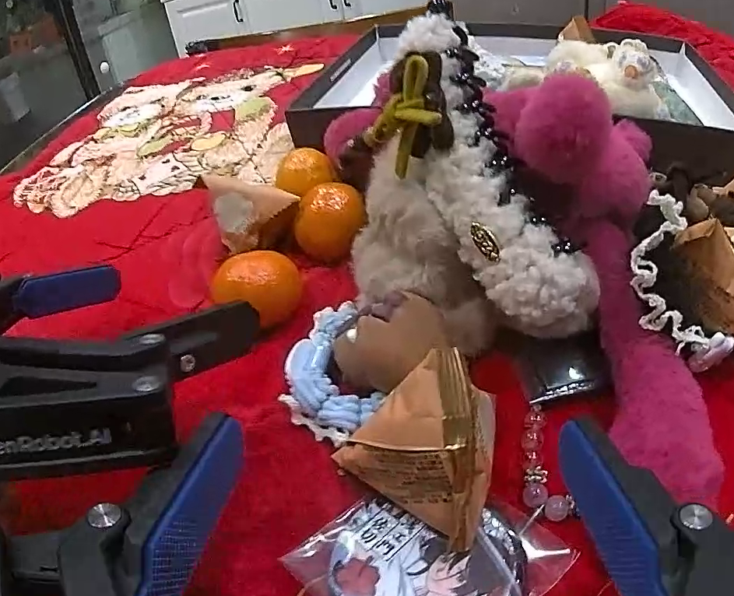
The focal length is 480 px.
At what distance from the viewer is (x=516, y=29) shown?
1.248ft

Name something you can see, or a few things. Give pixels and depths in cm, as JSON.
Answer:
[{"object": "brown pyramid packet", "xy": [428, 452], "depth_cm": 11.5}, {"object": "bagged round badge", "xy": [432, 588], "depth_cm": 11.4}]

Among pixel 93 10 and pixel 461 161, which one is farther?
pixel 93 10

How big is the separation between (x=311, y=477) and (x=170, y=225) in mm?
200

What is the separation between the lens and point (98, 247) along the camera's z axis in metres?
0.29

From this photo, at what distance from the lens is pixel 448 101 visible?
0.497 feet

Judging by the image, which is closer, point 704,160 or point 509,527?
point 509,527

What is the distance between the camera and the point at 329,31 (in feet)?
2.14

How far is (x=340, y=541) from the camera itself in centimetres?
13.1

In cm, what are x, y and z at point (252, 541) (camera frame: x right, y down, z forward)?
(-3.8, 7.9, 13.7)

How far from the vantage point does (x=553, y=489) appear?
13.5 centimetres

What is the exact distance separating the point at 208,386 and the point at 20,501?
0.11 m

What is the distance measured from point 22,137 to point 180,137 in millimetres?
2190

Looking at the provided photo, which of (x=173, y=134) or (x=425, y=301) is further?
(x=173, y=134)

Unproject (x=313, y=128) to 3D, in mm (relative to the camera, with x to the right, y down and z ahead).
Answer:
(-35, -107, 290)

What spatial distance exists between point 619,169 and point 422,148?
73 mm

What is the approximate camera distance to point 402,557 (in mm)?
123

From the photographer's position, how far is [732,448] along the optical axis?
12.4cm
